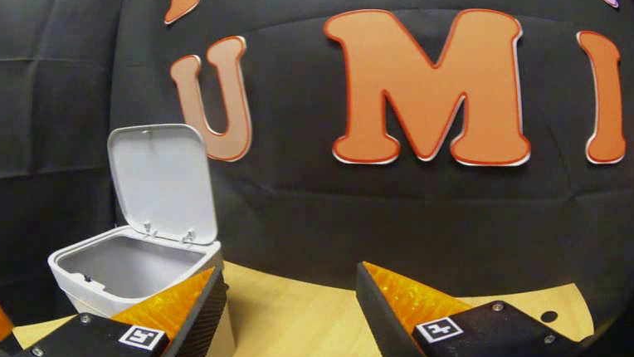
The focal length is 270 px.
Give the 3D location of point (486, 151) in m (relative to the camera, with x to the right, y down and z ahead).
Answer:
(0.302, -0.044, 0.397)

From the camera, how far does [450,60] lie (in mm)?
374

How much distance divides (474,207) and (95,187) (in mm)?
1057

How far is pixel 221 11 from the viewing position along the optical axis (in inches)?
19.83

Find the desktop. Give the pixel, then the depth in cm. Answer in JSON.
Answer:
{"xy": [295, 339], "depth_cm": 43.8}

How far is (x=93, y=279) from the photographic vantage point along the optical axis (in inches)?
10.93

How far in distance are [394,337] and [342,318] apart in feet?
1.657

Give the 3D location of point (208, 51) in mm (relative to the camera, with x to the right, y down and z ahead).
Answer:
(-256, -350, 536)

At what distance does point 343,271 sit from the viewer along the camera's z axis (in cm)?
58.6

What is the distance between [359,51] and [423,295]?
452 millimetres

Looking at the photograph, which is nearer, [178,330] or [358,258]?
[178,330]

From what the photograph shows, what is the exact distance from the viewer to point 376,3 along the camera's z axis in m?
0.389

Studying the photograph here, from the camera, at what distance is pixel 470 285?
48.1cm

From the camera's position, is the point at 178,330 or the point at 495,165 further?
the point at 495,165

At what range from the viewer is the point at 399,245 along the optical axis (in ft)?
1.686

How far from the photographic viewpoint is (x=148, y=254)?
14.89 inches

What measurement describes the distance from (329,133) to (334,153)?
4.4 cm

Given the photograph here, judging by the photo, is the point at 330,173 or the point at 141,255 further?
the point at 330,173
